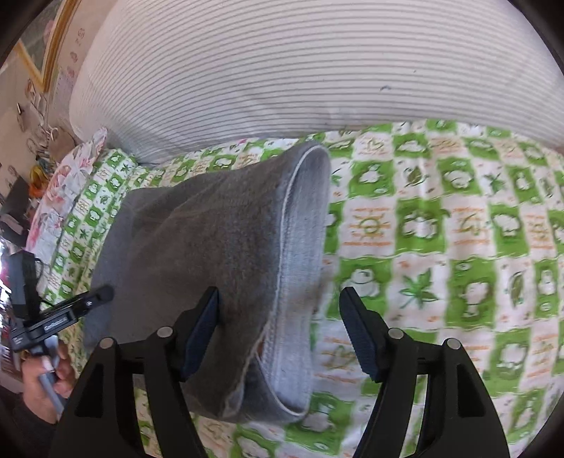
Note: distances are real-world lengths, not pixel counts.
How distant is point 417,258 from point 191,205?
6.6 inches
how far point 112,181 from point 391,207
21.1 inches
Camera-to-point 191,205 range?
6.4 inches
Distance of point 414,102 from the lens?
7.8 inches
